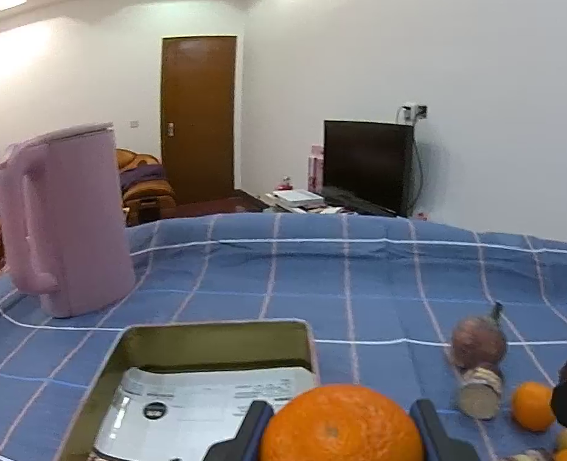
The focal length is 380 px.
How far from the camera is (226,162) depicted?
179.22 inches

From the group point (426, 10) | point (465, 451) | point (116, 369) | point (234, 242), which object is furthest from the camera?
point (426, 10)

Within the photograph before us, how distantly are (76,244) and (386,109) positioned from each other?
186.7cm

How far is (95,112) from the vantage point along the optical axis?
3705mm

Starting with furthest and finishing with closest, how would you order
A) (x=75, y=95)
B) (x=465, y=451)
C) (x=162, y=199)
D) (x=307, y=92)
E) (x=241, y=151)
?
(x=241, y=151)
(x=75, y=95)
(x=162, y=199)
(x=307, y=92)
(x=465, y=451)

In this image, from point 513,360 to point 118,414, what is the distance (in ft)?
1.11

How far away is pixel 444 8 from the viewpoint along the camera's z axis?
1415 mm

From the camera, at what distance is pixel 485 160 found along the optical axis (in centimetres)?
135.2

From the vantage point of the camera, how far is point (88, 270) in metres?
0.39

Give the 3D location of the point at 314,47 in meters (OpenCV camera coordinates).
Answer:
(0.178, -1.417, 2.607)

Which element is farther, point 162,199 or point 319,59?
point 162,199

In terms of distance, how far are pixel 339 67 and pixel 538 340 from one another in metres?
2.36

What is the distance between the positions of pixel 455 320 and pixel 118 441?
338mm

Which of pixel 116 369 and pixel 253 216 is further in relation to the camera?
pixel 253 216

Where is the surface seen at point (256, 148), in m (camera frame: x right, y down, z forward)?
(-0.307, -0.898, 3.997)

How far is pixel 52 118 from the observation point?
3487mm

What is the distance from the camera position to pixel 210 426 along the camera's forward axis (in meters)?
0.23

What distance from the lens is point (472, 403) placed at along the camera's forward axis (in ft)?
0.71

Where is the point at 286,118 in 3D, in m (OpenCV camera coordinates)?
(0.005, -0.993, 3.198)

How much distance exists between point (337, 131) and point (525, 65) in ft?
3.83

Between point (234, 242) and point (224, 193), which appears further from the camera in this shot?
point (224, 193)

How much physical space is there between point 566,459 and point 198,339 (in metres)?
0.27

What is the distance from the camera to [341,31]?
2247 mm
